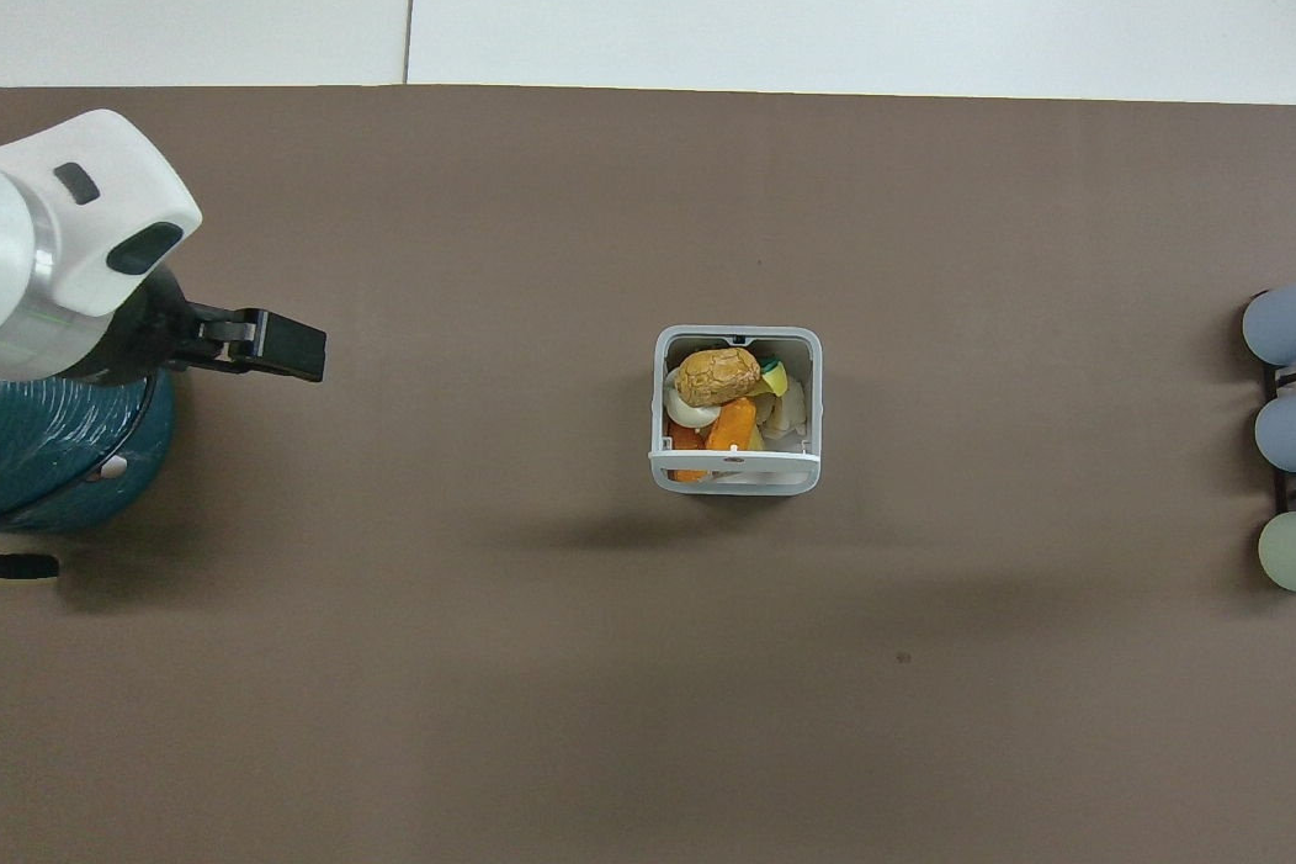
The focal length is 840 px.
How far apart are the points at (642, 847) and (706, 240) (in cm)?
61.7
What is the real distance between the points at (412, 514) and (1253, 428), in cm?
87.0
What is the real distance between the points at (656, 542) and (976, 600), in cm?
33.1
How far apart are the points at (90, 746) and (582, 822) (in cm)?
48.5
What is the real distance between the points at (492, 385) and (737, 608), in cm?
34.6
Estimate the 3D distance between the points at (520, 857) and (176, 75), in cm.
90.8
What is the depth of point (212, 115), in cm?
92.8
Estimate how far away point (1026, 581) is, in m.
0.862
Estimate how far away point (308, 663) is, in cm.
83.0
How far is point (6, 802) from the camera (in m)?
0.813
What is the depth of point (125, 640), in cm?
84.0
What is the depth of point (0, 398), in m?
0.667
